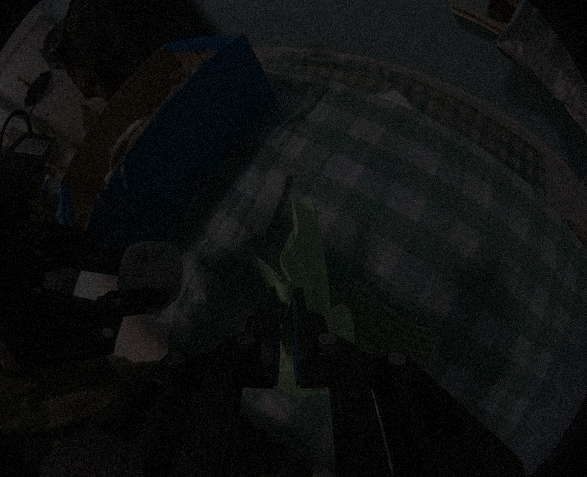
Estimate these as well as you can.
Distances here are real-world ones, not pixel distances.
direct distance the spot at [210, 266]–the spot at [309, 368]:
17.7 centimeters
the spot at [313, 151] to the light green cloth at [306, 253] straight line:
13.6 centimeters
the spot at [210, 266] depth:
22.3 centimeters
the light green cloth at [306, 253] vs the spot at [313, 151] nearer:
The light green cloth at [306, 253]
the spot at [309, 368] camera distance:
6.8 centimeters
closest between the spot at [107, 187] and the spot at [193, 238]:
The spot at [107, 187]
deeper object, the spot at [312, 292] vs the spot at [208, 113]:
The spot at [208, 113]
